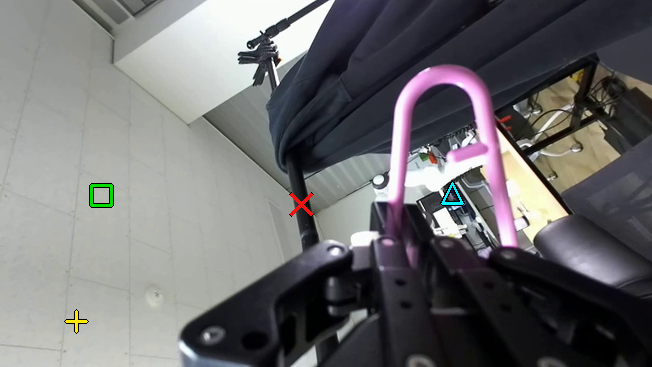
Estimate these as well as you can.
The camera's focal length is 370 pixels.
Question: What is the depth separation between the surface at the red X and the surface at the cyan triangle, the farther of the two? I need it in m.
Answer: 4.00

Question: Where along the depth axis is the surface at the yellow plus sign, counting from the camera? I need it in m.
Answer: 1.49

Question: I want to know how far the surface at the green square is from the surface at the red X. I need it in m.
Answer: 1.84

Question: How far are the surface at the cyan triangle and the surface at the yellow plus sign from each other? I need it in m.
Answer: 3.93

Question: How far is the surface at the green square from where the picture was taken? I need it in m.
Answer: 1.95

